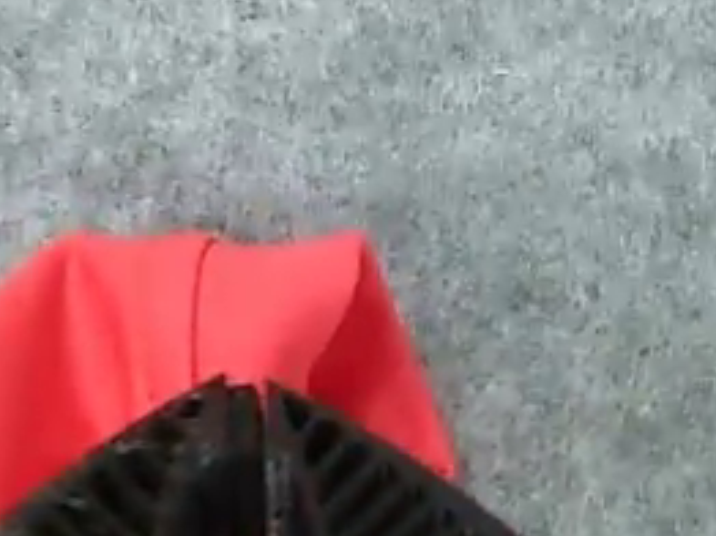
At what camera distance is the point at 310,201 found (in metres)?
0.183

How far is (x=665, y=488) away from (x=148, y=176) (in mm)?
88

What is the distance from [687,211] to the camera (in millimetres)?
189

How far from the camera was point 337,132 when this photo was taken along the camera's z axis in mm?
186

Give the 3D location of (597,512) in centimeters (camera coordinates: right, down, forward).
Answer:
(3.4, 3.5, 17.9)

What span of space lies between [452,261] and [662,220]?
33 millimetres

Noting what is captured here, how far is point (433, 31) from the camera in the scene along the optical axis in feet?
0.626

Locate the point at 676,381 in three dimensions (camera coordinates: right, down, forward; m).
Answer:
(0.047, 0.017, 0.184)

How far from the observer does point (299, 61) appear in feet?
0.615

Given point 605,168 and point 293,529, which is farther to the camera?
point 605,168

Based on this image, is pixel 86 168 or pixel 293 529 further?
pixel 86 168

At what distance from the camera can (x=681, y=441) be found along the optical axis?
0.597ft

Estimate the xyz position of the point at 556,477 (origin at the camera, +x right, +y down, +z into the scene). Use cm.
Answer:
(2.8, 3.0, 17.9)

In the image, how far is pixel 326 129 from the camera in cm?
18.6

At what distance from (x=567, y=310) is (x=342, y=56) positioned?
0.051 m

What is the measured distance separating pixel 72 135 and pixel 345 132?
0.041 m

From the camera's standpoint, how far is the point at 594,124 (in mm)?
191

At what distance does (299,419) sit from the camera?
129 mm

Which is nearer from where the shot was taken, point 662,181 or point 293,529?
point 293,529

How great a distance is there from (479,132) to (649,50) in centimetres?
3.0

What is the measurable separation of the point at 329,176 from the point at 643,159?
48 millimetres
